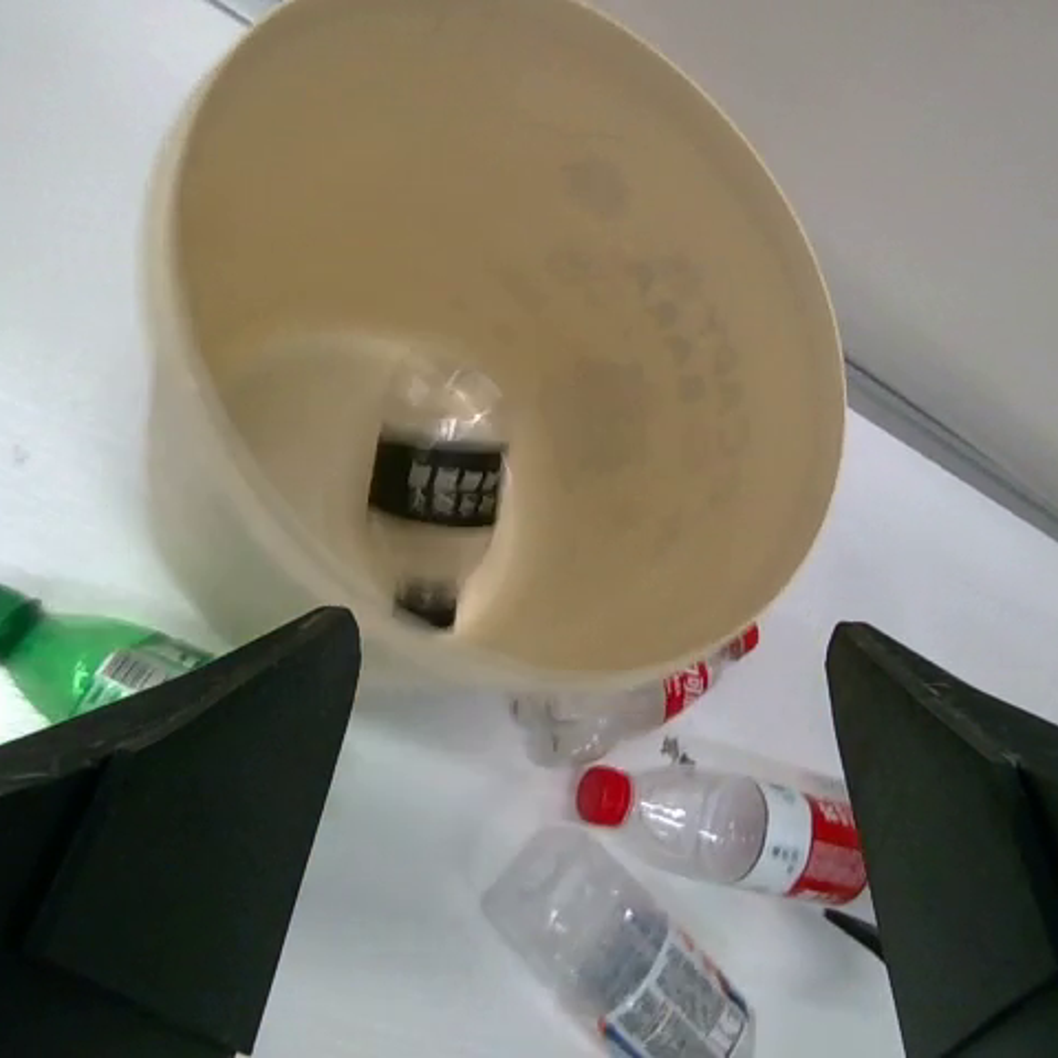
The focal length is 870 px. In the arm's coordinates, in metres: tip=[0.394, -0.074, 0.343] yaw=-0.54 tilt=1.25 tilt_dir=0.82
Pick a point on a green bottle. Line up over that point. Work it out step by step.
Green bottle: at (73, 666)
Where the gripper would land: (240, 741)
Offset right in the image ≈ -0.074 m
Offset up in the image ≈ 0.023 m
Image right, in the arm's axes = (cos(yaw), sin(yaw)) = (cos(-0.54), sin(-0.54)) = (0.858, -0.514)
Image up, in the arm's axes = (-sin(yaw), cos(yaw)) = (0.514, 0.858)
Move = offset right * image right + offset up * image up = -0.074 * (0.858, -0.514) + 0.023 * (0.514, 0.858) = (-0.052, 0.058) m
Goal = tip + move = (0.394, -0.074) + (-0.052, 0.058) = (0.342, -0.016) m
Length of the move = sqrt((-0.052)^2 + 0.058^2) = 0.078 m
Already lined up (within 0.02 m)? 0.078 >= 0.02, so no
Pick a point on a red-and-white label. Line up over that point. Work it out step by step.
Red-and-white label: at (812, 858)
Where the gripper would land: (240, 741)
Offset right in the image ≈ 0.313 m
Offset up in the image ≈ -0.056 m
Image right, in the arm's axes = (cos(yaw), sin(yaw)) = (cos(-0.54), sin(-0.54)) = (0.858, -0.514)
Image up, in the arm's axes = (-sin(yaw), cos(yaw)) = (0.514, 0.858)
Move = offset right * image right + offset up * image up = 0.313 * (0.858, -0.514) + (-0.056) * (0.514, 0.858) = (0.240, -0.209) m
Goal = tip + move = (0.394, -0.074) + (0.240, -0.209) = (0.634, -0.283) m
Length of the move = sqrt(0.240^2 + (-0.209)^2) = 0.318 m
Already lined up (within 0.02 m)? 0.318 >= 0.02, so no
